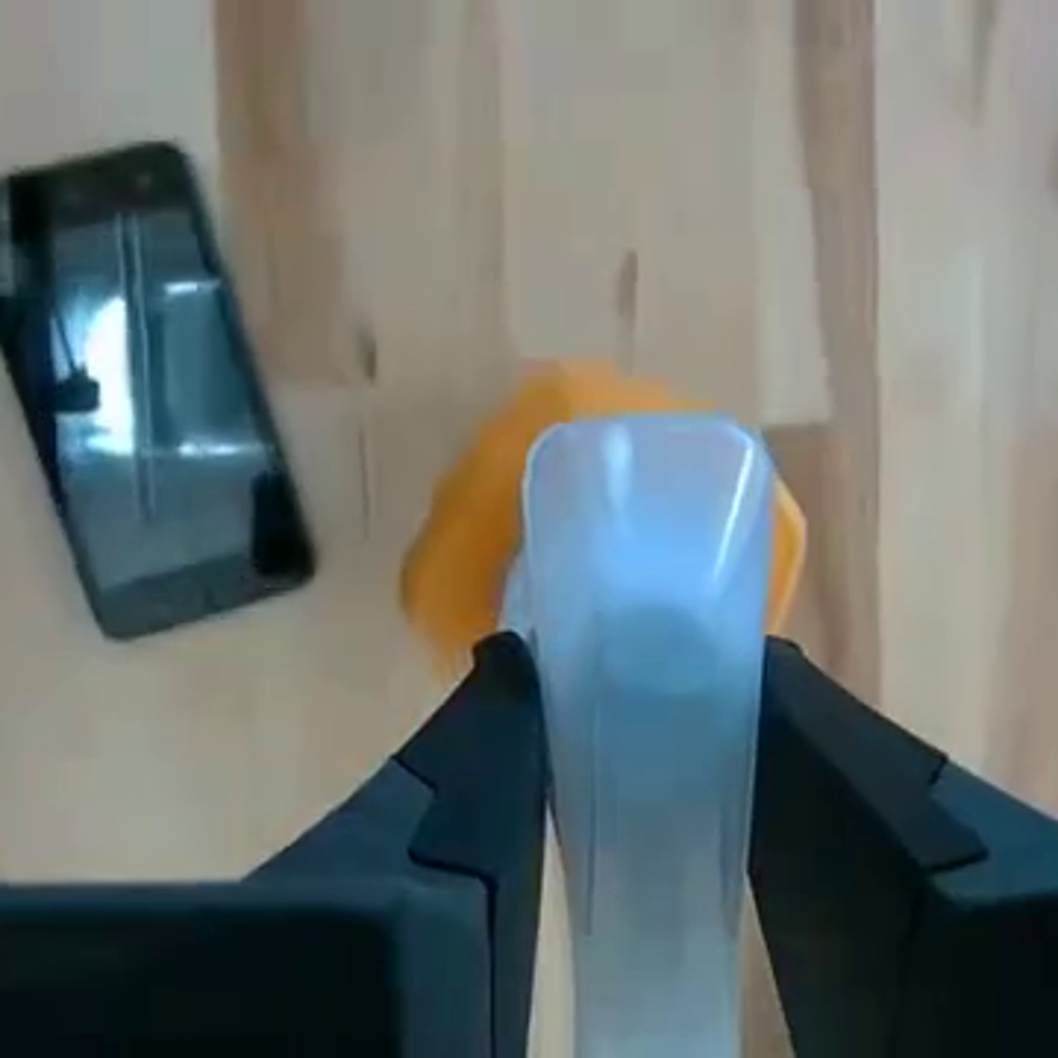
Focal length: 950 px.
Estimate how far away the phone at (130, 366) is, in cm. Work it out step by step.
True span ≈ 15.4 cm
Edges: (62, 162), (213, 614)
Span in pixels = √((213 − 62)² + (614 − 162)²) = 477 px
Depth = focal length × true span / span in pixels = 950 × 15.4 / 477 = 30.7 cm
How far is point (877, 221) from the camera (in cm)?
36.0
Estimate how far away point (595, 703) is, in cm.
9.1
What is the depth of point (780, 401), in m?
0.359
